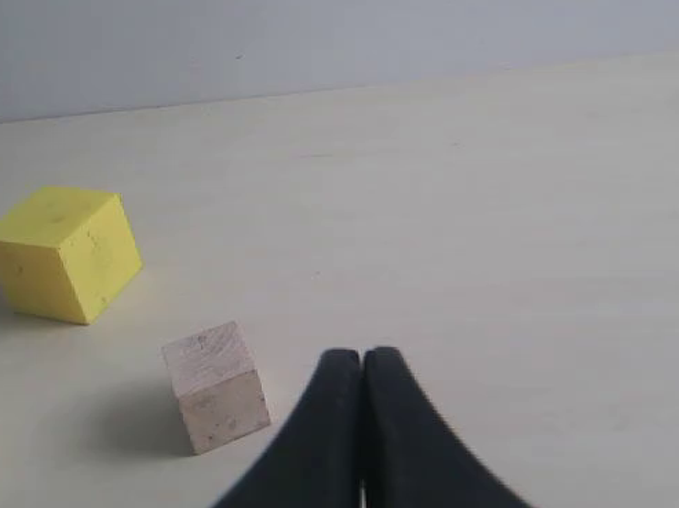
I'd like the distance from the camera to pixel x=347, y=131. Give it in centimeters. Roughly 60.5 cm from the viewpoint.
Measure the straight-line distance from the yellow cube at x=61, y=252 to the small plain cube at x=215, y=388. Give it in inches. The distance is about 5.6 in.
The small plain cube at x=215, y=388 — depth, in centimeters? About 32.2 cm.
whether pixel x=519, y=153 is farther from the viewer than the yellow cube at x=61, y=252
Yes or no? Yes
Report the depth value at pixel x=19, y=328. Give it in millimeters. Depth: 437 mm.
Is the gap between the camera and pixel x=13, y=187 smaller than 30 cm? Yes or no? No
